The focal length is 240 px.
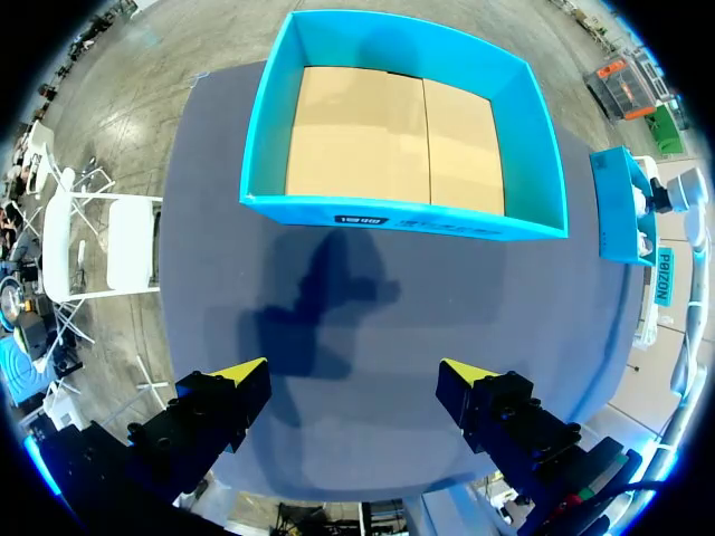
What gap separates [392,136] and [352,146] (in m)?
0.07

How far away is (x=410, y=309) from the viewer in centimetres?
34.2

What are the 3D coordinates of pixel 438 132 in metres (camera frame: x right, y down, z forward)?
(0.135, -0.230, 0.317)

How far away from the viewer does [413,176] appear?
0.32 m

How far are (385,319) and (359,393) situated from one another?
0.13 m

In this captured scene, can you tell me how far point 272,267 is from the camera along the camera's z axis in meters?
0.32

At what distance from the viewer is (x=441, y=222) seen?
23.9cm

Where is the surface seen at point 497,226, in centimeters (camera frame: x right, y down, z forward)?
(14.9, -5.0, 21.2)

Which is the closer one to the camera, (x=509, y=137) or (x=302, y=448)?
(x=509, y=137)

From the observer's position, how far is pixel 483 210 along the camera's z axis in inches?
13.13

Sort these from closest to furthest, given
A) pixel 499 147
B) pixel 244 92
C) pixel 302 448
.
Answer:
pixel 244 92, pixel 499 147, pixel 302 448

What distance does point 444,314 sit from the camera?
0.35m

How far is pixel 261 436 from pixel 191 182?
0.47m

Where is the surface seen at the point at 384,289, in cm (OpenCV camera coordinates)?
(4.2, 2.3, 33.6)

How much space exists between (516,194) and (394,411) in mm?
419

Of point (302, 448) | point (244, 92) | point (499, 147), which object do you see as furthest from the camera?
point (302, 448)

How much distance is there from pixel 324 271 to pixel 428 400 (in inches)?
11.25

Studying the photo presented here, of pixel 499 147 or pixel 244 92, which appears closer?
pixel 244 92

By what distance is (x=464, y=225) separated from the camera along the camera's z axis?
0.762 feet

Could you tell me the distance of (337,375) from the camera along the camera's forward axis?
1.128 feet

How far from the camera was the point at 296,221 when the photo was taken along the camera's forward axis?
28.9 centimetres

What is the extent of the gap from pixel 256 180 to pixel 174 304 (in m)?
0.28
